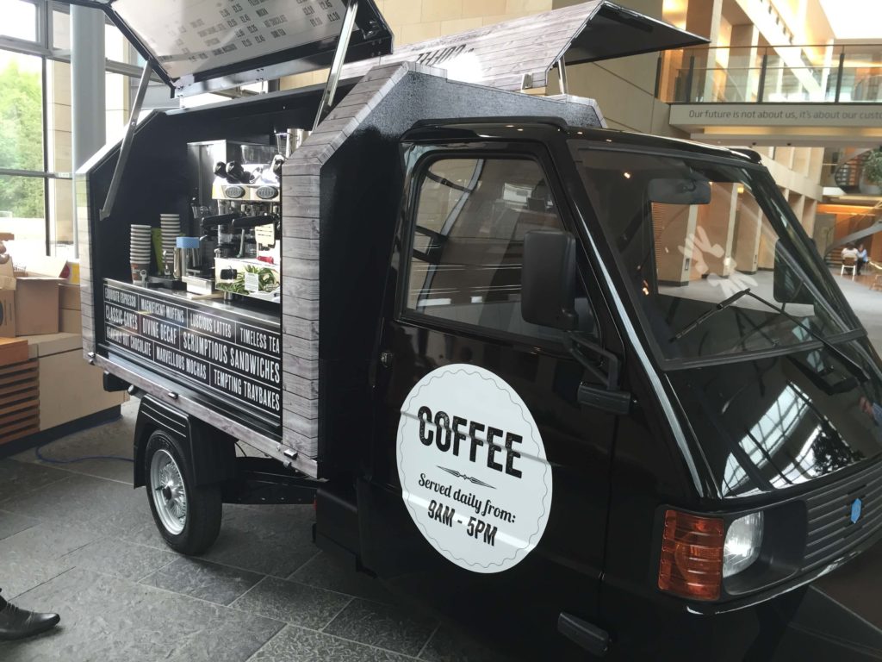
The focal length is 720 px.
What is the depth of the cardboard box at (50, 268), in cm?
566.8
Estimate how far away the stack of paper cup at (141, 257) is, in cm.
447.7
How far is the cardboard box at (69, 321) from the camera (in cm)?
556.2
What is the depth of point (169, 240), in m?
4.672
